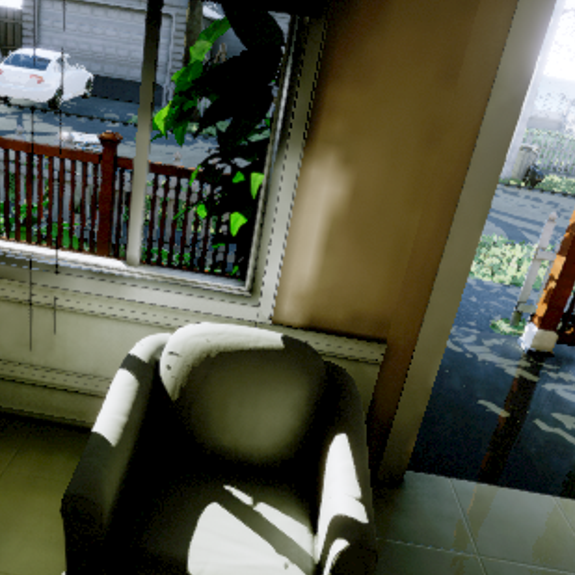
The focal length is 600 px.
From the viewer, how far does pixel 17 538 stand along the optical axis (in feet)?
6.81

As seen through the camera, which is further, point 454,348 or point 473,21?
point 454,348

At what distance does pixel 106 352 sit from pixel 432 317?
1.42 metres

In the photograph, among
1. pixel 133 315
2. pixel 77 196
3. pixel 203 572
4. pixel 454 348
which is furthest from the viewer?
pixel 77 196

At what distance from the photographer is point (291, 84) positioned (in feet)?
7.32

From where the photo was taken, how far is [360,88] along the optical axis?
2.24 m

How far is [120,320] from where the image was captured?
255cm

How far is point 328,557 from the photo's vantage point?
5.10ft

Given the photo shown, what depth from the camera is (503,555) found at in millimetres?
2540

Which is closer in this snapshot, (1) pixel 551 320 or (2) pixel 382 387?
(2) pixel 382 387

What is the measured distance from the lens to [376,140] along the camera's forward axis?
2.30 metres

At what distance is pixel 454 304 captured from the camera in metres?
2.52

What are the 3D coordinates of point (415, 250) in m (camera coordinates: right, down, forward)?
(0.50, -0.15, 2.45)

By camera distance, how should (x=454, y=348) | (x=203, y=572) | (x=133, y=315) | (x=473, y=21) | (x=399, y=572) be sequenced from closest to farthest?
1. (x=203, y=572)
2. (x=473, y=21)
3. (x=399, y=572)
4. (x=133, y=315)
5. (x=454, y=348)

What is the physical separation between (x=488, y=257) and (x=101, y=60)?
18015 millimetres

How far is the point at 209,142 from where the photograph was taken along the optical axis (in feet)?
52.2

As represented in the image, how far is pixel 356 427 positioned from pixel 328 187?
95cm

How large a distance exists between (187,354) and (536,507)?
6.37 ft

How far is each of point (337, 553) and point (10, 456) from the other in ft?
5.40

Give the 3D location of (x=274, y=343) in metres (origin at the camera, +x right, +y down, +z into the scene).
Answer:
(-0.05, 0.19, 1.98)

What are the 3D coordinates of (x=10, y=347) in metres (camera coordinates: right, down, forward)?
(-1.27, 0.27, 2.60)

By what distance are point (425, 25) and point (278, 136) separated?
634mm

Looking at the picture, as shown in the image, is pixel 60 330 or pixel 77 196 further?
pixel 77 196
